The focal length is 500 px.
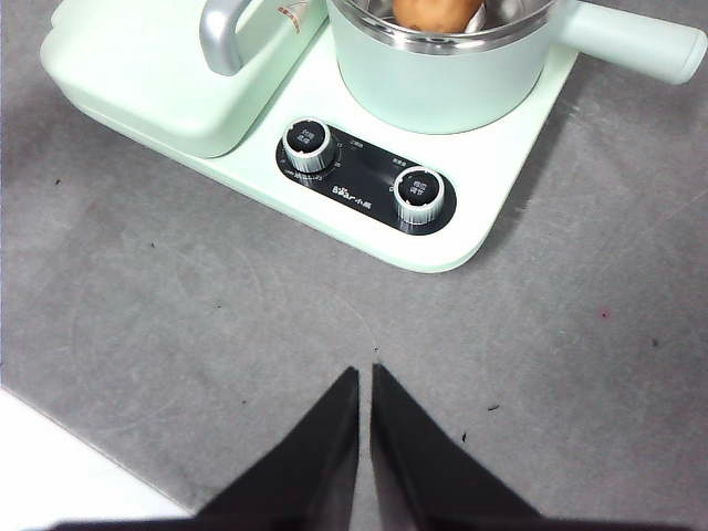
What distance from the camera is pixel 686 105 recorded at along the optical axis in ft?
1.357

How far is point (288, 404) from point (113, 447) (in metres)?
0.126

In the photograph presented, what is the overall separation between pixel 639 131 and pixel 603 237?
4.03 inches

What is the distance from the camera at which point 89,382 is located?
37.1cm

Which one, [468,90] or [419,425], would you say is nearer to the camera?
[419,425]

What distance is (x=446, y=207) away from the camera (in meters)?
0.335

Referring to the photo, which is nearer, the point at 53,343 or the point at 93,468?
the point at 93,468

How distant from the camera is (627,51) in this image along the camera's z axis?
299 mm

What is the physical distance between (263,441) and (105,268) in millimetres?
191

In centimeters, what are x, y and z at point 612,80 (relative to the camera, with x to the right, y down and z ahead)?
(21.2, -15.7, 42.7)

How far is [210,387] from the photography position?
363 millimetres

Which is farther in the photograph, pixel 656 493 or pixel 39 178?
pixel 39 178

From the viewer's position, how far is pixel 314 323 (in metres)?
0.373

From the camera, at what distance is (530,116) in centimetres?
35.7

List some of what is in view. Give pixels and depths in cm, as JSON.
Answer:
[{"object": "black panel", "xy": [365, 178], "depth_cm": 34.6}]

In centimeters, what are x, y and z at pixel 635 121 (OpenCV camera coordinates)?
(22.4, -11.8, 41.2)

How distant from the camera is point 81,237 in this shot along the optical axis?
413 mm

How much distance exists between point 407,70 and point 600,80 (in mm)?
218
